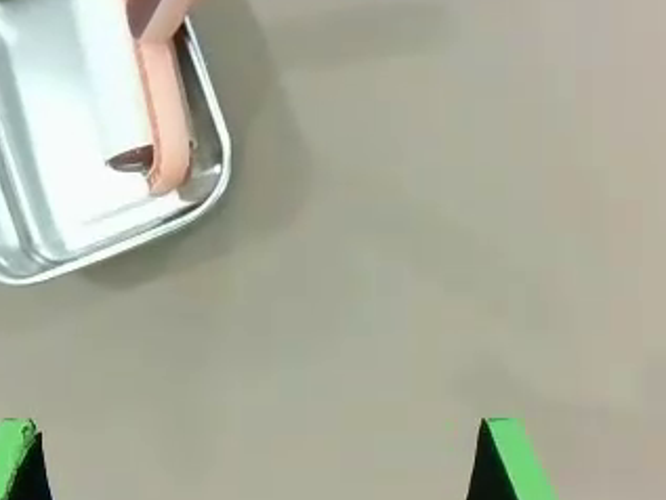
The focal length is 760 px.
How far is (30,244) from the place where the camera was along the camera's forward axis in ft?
1.164

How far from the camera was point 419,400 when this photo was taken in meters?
0.357

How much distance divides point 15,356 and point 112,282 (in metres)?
0.066

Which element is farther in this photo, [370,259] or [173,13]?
[370,259]

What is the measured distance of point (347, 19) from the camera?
36.4 centimetres

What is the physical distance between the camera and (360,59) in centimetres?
36.3

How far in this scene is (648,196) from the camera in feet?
1.166

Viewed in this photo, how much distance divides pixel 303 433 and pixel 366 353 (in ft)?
0.161

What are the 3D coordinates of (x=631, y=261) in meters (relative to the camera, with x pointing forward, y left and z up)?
(0.355, -0.146, -0.006)

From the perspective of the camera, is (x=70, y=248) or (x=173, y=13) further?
(x=70, y=248)

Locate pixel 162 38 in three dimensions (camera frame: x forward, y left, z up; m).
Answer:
(0.308, 0.071, 0.089)

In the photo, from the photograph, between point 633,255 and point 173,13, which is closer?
point 173,13

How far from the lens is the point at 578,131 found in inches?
14.08

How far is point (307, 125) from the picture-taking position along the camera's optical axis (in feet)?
1.191

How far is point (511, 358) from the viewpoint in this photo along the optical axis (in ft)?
1.168

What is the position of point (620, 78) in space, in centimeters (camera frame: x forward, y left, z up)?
(35.7, -14.5, 8.5)

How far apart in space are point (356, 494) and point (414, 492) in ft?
0.094

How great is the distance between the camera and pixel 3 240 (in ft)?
1.109

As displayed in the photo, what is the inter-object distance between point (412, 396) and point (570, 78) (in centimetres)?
17.3

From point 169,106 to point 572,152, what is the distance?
192mm

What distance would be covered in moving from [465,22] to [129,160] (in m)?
0.175
